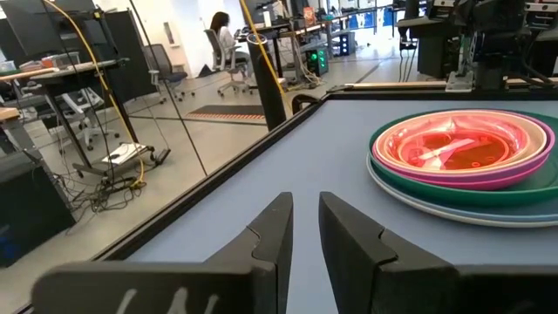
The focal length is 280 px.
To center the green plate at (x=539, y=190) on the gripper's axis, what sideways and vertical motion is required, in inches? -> right 9.0 inches, then down 2.4 inches
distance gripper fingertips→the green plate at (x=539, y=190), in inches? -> roughly 10.8 inches
